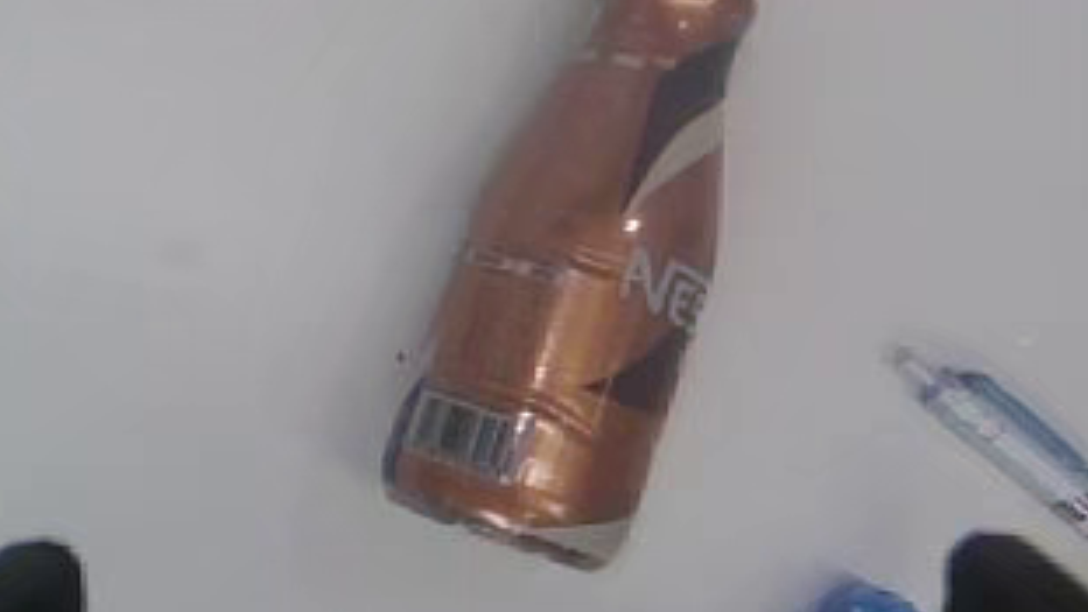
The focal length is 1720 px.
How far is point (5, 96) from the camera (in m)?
0.41
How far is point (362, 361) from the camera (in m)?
0.41
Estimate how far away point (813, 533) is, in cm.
42.4
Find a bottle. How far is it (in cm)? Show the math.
Position in the image: (582, 271)
Edges: (497, 160), (715, 235)
Apparent size = √((715 − 497)² + (235 − 160)²) = 231 px
True size ≈ 5.2 cm
Distance from the camera = focal length × true size ÷ apparent size = 1720 × 5.2 ÷ 231 = 38.7 cm
